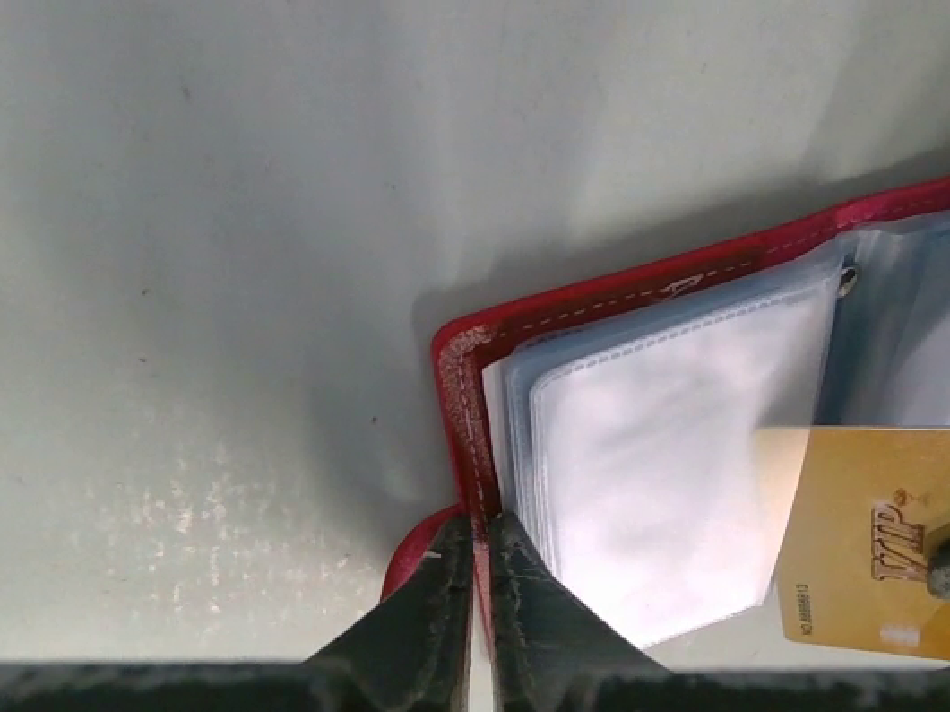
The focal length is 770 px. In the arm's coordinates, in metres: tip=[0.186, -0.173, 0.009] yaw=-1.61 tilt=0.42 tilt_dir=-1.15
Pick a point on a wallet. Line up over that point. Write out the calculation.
Wallet: at (893, 312)
Where the gripper would land: (475, 519)
Error right in the picture ≈ 0.082 m
Error up in the picture ≈ 0.034 m
Picture right, in the arm's axes = (cos(yaw), sin(yaw)) = (cos(-1.61), sin(-1.61)) = (-0.039, -0.999)
Picture up, in the arm's axes = (-sin(yaw), cos(yaw)) = (0.999, -0.039)
Move = error right × picture right + error up × picture up = 0.082 × (-0.039, -0.999) + 0.034 × (0.999, -0.039) = (0.031, -0.083) m
Goal = tip + move = (0.186, -0.173) + (0.031, -0.083) = (0.217, -0.256) m
Length of the move = √(0.031² + (-0.083)²) = 0.089 m
Already lined up (within 0.02 m)? 0.089 ≥ 0.02, so no
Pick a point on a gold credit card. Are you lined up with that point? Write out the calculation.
Gold credit card: at (904, 485)
Where the gripper would land: (475, 519)
Error right in the picture ≈ 0.081 m
Error up in the picture ≈ 0.004 m
Picture right, in the arm's axes = (cos(yaw), sin(yaw)) = (cos(-1.61), sin(-1.61)) = (-0.039, -0.999)
Picture up, in the arm's axes = (-sin(yaw), cos(yaw)) = (0.999, -0.039)
Move = error right × picture right + error up × picture up = 0.081 × (-0.039, -0.999) + 0.004 × (0.999, -0.039) = (0.001, -0.081) m
Goal = tip + move = (0.186, -0.173) + (0.001, -0.081) = (0.187, -0.254) m
Length of the move = √(0.001² + (-0.081)²) = 0.081 m
Lined up (within 0.02 m)? 0.081 ≥ 0.02, so no
